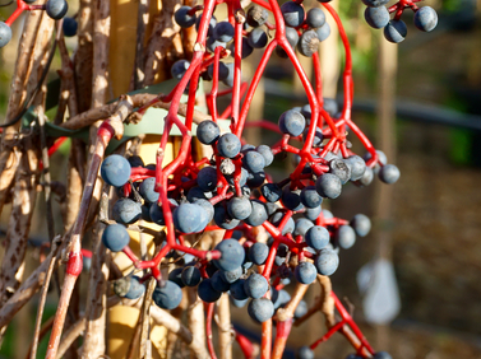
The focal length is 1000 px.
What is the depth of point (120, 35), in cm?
31.5
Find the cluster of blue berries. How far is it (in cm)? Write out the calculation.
Pixel: (241, 217)
Endpoints: (103, 237), (397, 178)
Size in pixels = √((397 − 103)² + (237 − 178)²) = 300 px
True size ≈ 8.0 cm
Depth = focal length × true size ÷ size in pixels = 1000 × 8.0 ÷ 300 = 26.7 cm
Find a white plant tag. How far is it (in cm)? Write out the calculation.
Pixel: (379, 292)
Endpoints: (374, 260), (383, 323)
Size in pixels = √((383 − 374)² + (323 − 260)²) = 64 px
True size ≈ 5.1 cm
Depth = focal length × true size ÷ size in pixels = 1000 × 5.1 ÷ 64 = 79.7 cm
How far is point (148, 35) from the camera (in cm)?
31.5
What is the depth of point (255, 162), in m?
0.262
